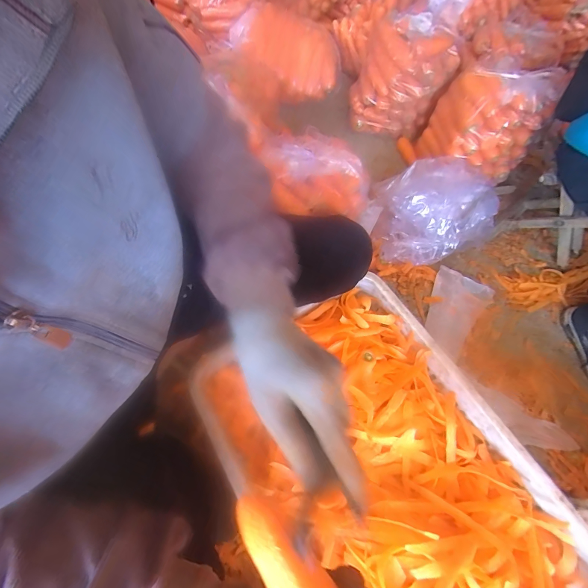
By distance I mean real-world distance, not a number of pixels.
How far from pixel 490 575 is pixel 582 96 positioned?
0.876m

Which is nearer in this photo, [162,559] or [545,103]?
[162,559]

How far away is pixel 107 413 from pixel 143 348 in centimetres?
5.1

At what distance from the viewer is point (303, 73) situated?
3.358 ft

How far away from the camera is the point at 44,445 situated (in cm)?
18.6

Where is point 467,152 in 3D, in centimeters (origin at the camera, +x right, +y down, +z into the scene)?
(48.4, -39.5, 86.2)

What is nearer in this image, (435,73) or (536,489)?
(536,489)

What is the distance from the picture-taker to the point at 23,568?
19.7 centimetres

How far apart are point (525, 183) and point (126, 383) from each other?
1270mm

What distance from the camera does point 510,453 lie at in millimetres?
445

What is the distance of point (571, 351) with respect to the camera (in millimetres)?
774

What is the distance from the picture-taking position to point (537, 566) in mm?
386

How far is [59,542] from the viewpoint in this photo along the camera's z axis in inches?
8.18

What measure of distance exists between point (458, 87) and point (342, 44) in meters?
0.541

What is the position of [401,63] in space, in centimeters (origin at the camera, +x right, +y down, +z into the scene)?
(29.8, -63.7, 85.3)

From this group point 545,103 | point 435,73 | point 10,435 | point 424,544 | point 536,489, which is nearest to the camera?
point 10,435

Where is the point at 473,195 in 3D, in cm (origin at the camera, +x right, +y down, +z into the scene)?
(48.4, -26.6, 83.2)

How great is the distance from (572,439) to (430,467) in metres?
0.477

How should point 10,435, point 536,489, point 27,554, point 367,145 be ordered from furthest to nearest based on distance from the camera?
point 367,145, point 536,489, point 27,554, point 10,435

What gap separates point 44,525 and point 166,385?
0.237 m

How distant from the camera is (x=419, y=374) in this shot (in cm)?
50.9

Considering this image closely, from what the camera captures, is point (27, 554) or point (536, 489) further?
point (536, 489)

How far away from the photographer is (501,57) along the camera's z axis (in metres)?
0.821
